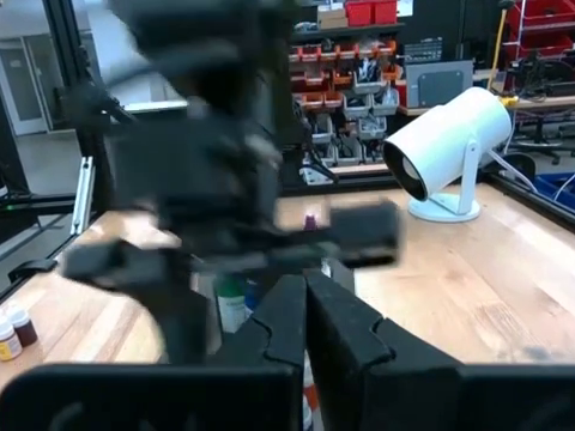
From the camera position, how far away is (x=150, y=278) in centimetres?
19.2

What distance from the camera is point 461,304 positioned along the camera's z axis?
1.296 feet

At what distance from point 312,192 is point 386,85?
1679 mm

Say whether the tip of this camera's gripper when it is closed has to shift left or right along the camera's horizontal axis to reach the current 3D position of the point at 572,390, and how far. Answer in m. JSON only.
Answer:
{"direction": "right", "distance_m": 0.022}

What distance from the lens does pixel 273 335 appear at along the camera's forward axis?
67 millimetres

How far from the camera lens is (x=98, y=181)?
70.2 centimetres

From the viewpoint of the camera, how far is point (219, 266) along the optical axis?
0.199 m

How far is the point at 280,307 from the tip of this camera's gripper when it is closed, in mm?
30

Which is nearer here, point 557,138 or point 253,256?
point 253,256

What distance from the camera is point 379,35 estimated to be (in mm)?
2130

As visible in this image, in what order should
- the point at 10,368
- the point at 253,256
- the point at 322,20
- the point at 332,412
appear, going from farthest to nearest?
the point at 322,20 → the point at 10,368 → the point at 253,256 → the point at 332,412

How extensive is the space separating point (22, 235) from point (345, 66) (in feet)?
8.583

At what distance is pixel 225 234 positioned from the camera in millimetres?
188

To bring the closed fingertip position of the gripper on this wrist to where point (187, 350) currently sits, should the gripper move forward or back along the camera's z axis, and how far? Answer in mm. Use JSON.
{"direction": "forward", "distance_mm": 85}

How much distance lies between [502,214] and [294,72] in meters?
1.809

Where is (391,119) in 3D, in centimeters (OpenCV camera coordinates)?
(58.8, -55.0, 225.5)

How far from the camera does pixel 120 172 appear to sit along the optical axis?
0.154 metres

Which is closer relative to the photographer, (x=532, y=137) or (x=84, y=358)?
(x=84, y=358)

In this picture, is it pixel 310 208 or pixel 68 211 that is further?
pixel 68 211

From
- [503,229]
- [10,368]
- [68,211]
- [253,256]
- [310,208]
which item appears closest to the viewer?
[253,256]

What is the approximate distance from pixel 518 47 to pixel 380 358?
463.6 centimetres

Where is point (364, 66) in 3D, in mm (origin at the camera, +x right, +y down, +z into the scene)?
(419, -815, 2150)

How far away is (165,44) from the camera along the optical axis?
0.166 meters

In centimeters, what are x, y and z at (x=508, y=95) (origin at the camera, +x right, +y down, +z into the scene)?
(132.1, -72.1, 239.5)

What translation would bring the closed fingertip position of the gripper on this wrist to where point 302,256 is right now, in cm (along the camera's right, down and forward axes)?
(0.3, 0.1, 7.9)

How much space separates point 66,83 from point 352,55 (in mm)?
1776

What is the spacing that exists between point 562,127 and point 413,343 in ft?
15.042
